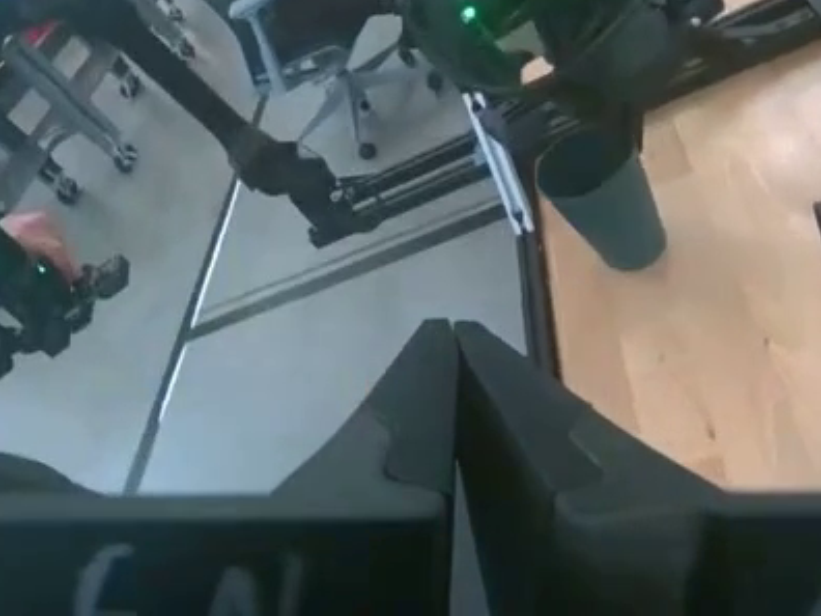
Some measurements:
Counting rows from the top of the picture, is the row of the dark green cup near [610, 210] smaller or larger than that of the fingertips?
smaller
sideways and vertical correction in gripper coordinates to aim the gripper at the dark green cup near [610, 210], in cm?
right by 15 centimetres, then down by 10 centimetres
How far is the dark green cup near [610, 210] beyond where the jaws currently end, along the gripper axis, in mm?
387 millimetres
